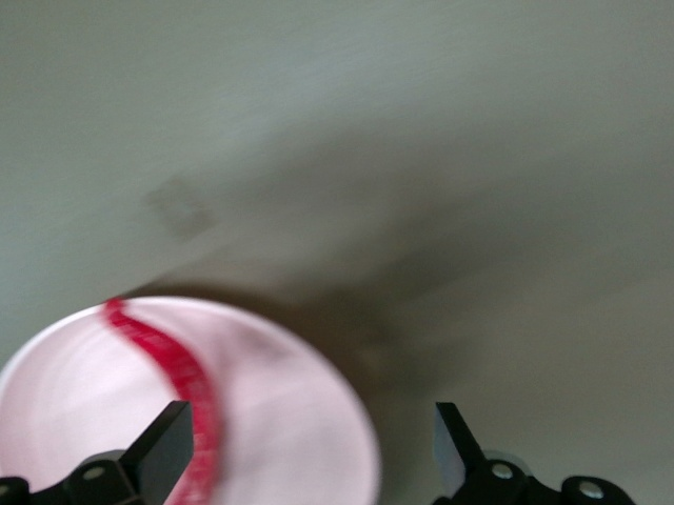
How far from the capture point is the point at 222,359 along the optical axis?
0.666ft

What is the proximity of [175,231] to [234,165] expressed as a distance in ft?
0.14

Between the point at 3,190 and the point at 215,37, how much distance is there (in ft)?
0.41

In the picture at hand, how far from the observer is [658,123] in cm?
17.9

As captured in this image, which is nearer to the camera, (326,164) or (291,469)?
(326,164)

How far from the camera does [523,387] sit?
219mm

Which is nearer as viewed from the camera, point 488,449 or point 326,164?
point 326,164

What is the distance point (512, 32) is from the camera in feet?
0.56

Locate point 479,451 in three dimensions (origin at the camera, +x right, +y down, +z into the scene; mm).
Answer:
(40, 55, 115)

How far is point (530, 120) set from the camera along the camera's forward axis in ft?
0.59

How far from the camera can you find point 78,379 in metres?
0.20

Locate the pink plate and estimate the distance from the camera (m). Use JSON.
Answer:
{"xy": [284, 421], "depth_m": 0.211}

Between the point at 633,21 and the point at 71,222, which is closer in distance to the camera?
the point at 633,21

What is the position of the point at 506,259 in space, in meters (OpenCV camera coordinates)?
(0.081, 0.001, 0.198)

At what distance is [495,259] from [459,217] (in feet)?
0.09

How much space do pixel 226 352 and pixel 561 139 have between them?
186mm

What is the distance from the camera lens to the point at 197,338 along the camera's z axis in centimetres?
19.9

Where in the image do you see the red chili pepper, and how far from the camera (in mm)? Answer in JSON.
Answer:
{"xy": [179, 368], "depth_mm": 204}

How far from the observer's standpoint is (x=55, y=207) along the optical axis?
0.19 meters
